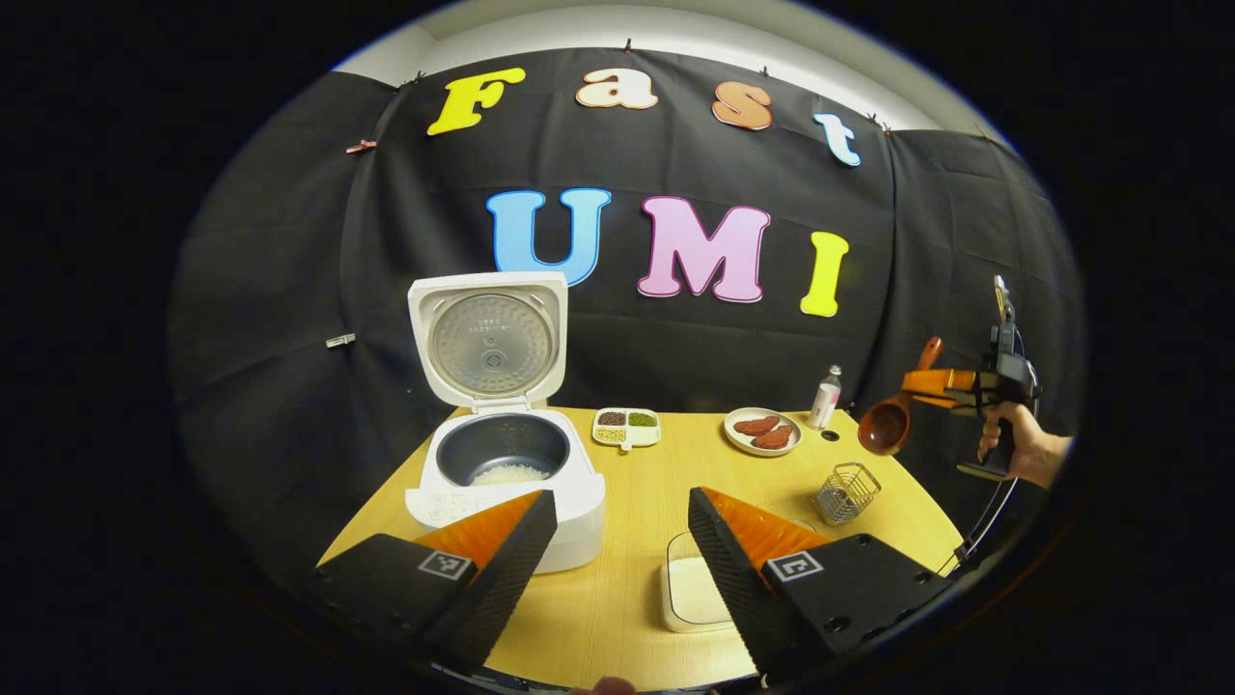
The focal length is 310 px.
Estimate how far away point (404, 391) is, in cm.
83.2
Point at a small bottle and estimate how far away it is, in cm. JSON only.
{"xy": [830, 387], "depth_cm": 67.6}
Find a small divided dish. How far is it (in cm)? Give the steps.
Pixel: (619, 432)
Edges: (592, 428), (660, 431)
Span in the image = √((660 - 592)² + (431 - 428)²) = 68 px
Actual span ≈ 16.1 cm
Depth = focal length · actual span / span in the image = 310 · 16.1 / 68 = 73.4 cm
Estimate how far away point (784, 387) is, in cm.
89.4
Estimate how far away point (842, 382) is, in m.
0.905
